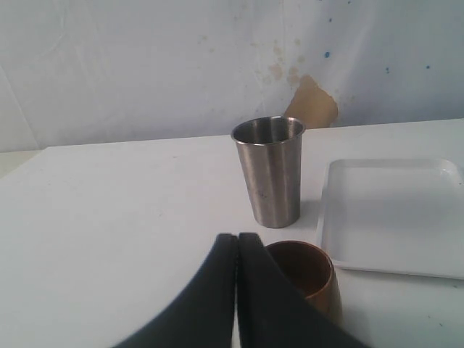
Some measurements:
| the steel tumbler tip-to-tip length | 0.14 m |
| gripper opening for the steel tumbler | 0.07 m |
| measured distance the steel tumbler seen at (270, 170) to the white tray seen at (395, 218) | 0.16 m |
